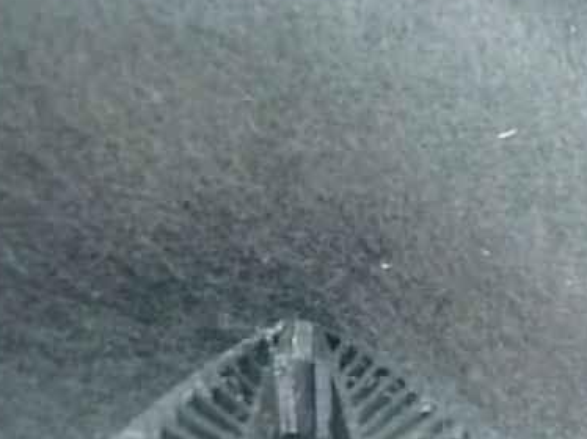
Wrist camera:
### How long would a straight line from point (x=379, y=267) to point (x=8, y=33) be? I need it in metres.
The distance separating point (x=379, y=267) and point (x=8, y=33) is roughly 0.073 m.

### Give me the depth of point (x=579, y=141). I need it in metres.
The camera is separated from point (x=579, y=141) by 0.129 m.

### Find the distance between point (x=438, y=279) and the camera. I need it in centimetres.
The estimated depth of point (x=438, y=279) from the camera is 12.6 cm.

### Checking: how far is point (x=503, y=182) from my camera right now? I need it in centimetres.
Point (x=503, y=182) sits 12.8 cm from the camera.

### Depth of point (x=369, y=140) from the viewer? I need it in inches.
The distance from the camera to point (x=369, y=140) is 5.0 in.

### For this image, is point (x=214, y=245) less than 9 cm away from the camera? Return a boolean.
False

